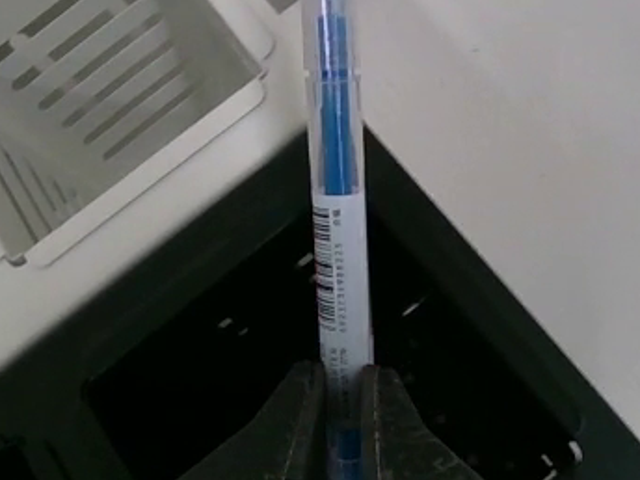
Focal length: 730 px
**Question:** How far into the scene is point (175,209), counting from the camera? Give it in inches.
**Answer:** The camera is 6.7in from point (175,209).

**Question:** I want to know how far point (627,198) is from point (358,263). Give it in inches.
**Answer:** approx 6.9in

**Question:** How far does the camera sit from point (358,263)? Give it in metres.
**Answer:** Maybe 0.135m.

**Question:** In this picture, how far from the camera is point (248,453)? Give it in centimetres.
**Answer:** Around 9.5cm.

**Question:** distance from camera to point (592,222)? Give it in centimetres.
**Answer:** Its depth is about 27.1cm.

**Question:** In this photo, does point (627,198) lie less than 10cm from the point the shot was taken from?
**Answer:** No.

